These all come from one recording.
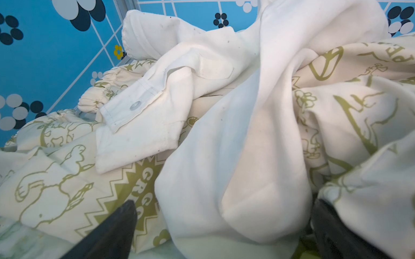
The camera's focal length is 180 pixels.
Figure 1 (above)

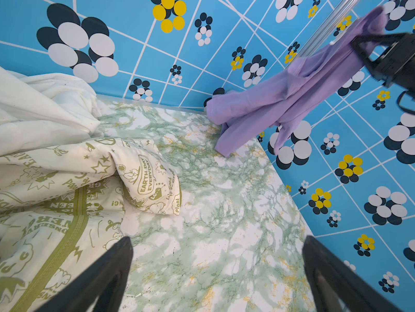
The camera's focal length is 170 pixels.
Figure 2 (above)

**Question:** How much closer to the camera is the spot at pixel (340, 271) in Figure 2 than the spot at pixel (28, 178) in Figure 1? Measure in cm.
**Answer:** 8

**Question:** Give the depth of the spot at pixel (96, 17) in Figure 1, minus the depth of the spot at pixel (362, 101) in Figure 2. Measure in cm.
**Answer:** -21

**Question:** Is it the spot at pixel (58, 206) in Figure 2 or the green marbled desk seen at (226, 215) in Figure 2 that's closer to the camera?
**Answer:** spot at pixel (58, 206) in Figure 2

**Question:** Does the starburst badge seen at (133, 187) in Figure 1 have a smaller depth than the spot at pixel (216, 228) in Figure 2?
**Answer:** yes

